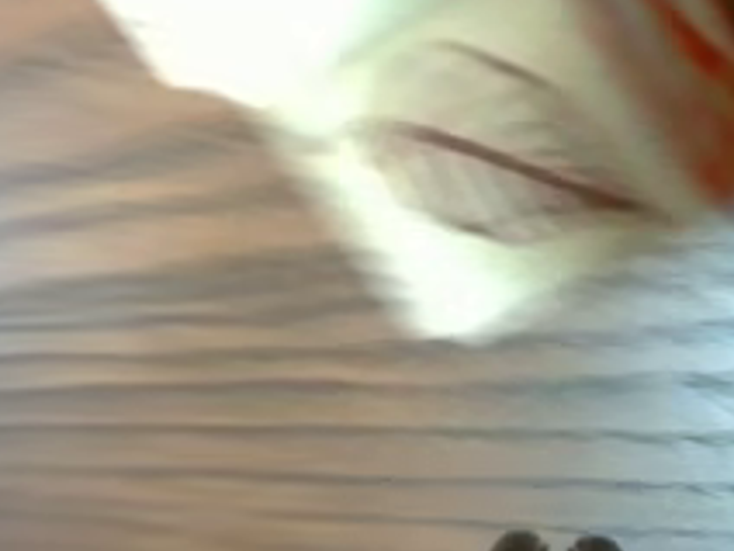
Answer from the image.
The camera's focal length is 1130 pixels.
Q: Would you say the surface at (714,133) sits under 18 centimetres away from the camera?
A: Yep
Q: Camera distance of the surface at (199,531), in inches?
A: 7.3
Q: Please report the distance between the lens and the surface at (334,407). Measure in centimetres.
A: 15.9
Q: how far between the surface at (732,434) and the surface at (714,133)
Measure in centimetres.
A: 4.4
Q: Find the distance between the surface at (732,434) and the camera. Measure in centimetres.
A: 13.1
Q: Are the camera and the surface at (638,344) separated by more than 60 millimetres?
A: Yep
